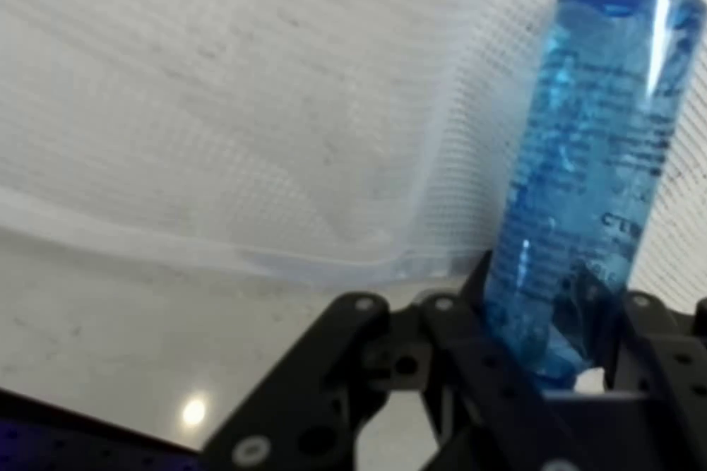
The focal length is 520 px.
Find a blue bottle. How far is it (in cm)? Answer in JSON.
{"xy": [594, 154], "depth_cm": 11.5}
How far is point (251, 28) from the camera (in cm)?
11.9
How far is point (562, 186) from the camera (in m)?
0.12
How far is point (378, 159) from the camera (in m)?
0.14
